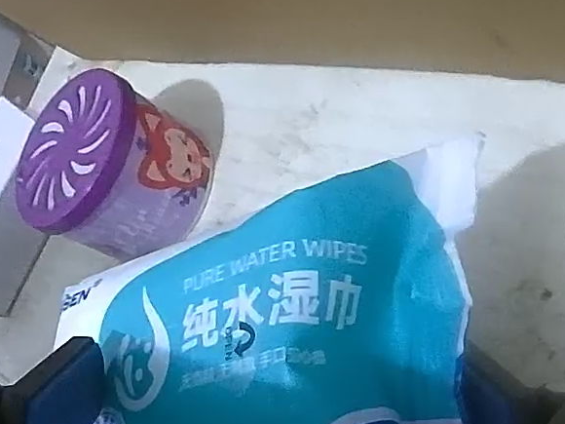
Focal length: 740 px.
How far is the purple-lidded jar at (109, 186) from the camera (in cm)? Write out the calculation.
Real size ≈ 5.9 cm
Edges: (90, 246), (140, 96)
Size in pixels = sqrt((140 - 90)^2 + (246 - 96)^2) = 158 px
Depth = focal length * real size / size in pixels = 740 * 5.9 / 158 = 27.6 cm
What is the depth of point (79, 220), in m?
0.26
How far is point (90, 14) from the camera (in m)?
0.31
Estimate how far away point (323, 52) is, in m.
0.26
